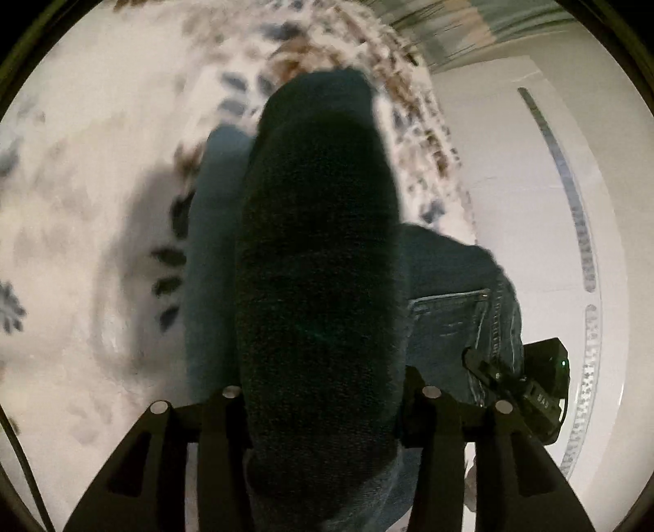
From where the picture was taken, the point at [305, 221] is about 77 mm away.
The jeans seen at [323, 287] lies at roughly 74 mm from the camera.
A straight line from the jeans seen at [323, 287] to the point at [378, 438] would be 53 mm long.
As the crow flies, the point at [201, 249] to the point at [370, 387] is 114 mm.
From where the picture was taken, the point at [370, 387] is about 70 mm away.
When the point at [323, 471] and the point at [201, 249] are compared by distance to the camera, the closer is the point at [323, 471].
